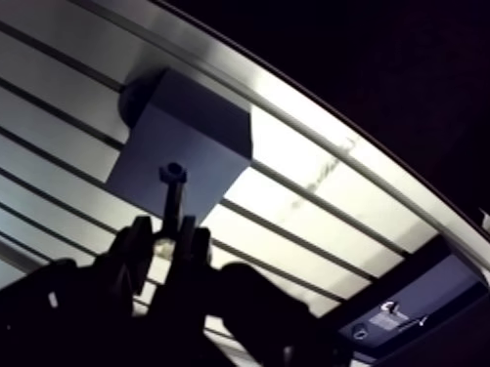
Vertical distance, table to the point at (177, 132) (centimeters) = 7.0
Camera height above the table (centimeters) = 27.1
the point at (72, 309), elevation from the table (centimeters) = 21.6
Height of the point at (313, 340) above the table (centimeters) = 21.8
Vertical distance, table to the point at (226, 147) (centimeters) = 6.9
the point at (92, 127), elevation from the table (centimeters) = 0.0
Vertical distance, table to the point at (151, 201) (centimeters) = 7.2
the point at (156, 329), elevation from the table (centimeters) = 22.0
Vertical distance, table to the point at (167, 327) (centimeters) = 21.9
